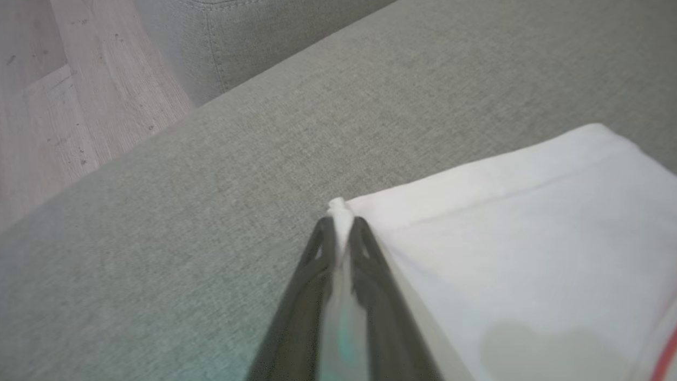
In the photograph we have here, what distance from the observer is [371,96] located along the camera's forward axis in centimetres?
13.9

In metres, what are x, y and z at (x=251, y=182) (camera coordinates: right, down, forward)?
(-0.040, -0.003, 0.123)

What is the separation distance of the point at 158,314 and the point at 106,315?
0.024 metres

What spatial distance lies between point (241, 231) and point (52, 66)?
3.146 ft

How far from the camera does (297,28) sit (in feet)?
0.856

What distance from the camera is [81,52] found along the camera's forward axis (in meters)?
0.678

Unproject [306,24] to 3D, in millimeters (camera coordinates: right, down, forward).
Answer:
(-31, -161, 262)

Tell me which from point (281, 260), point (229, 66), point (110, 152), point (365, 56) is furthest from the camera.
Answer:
point (110, 152)

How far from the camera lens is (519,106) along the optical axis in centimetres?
12.9

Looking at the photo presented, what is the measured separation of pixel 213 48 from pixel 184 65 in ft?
0.190

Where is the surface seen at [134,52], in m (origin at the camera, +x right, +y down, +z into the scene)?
(-0.515, -0.347, 0.667)

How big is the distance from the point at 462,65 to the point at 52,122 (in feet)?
2.863

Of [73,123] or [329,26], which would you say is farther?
[73,123]

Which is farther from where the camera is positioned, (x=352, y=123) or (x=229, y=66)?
(x=229, y=66)

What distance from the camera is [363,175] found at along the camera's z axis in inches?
4.68

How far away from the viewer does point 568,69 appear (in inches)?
5.35

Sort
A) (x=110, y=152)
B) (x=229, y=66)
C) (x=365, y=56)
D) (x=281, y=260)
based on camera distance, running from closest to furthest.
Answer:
(x=281, y=260) < (x=365, y=56) < (x=229, y=66) < (x=110, y=152)

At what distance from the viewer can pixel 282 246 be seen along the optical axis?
10.8 cm

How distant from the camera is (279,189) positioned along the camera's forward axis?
120mm

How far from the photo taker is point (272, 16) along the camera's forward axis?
0.247 metres

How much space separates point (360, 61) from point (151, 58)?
28.98 inches

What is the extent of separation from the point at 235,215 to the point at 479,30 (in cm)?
16.7
